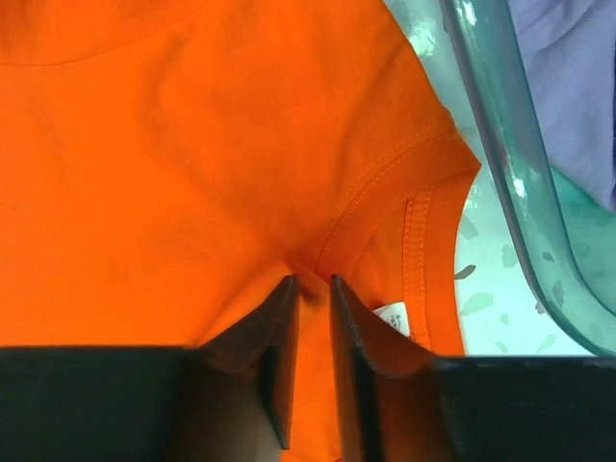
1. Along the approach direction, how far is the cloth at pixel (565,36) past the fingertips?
7.7 cm
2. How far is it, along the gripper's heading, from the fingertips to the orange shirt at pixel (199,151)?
7.1 cm
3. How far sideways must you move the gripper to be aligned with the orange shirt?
left 5.6 cm
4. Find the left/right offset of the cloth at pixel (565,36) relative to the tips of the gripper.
right 10.2 cm
